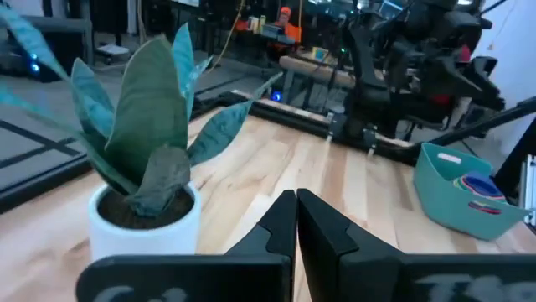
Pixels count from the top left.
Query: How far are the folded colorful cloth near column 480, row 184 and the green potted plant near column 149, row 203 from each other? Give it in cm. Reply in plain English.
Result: The Euclidean distance from the folded colorful cloth near column 480, row 184 to the green potted plant near column 149, row 203 measures 51.9 centimetres.
